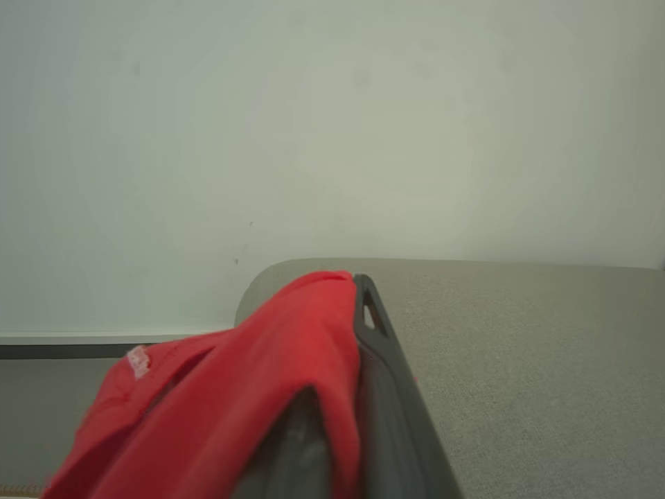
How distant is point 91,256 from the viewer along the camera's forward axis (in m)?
0.65

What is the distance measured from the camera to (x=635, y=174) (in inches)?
28.11

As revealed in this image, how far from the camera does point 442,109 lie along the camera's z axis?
2.016ft

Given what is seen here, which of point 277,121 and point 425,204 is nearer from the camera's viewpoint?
point 277,121

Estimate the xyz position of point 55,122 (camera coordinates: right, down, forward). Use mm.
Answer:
(-435, -200, 559)

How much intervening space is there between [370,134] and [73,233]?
1.846 ft

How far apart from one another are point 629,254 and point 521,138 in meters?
0.50

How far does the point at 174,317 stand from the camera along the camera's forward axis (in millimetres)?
717

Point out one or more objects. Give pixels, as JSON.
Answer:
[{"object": "seat", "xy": [576, 361]}, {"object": "cloth", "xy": [244, 403]}]

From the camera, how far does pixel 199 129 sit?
1.926ft

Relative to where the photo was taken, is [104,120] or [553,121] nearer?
[104,120]

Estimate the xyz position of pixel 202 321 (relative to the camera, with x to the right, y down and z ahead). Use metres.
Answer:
(-0.275, 0.150, 0.729)

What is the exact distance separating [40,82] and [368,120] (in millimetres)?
512

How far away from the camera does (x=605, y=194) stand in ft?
2.38

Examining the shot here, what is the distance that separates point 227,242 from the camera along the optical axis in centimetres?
66.9

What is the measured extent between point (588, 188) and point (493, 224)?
0.786ft

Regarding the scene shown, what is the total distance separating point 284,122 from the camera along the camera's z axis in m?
0.60
